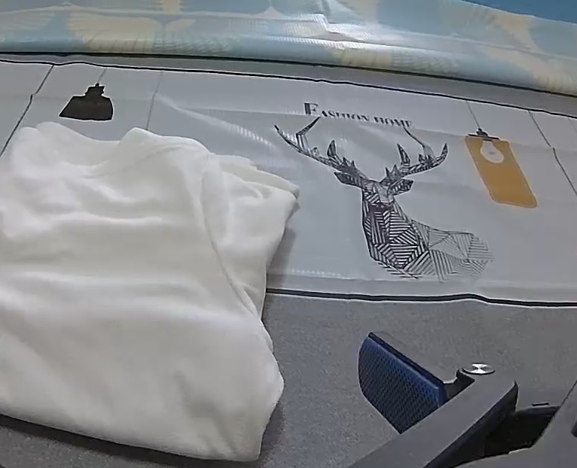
Prompt: how far away is the spot at (391, 402) from the camera in this shot
A) 22.5 inches
B) 10.4 inches
C) 4.8 inches
D) 48.7 inches
Response: C

Prompt: I'm wondering how far the spot at (206, 95) is from the spot at (287, 436).
A) 14.9 inches
B) 8.2 inches
Response: A

Prompt: From the camera's point of view, is the spot at (298, 235) more than 10 inches away?
A) Yes
B) No
Response: A

Prompt: Distance of the spot at (12, 211) from the lens?
A) 26.9 inches
B) 51.3 inches
C) 14.1 inches
Response: C

Prompt: So how far away from us is the spot at (206, 95) in this picture?
A) 10.7 inches
B) 5.0 inches
C) 2.4 inches
D) 22.9 inches
Response: D

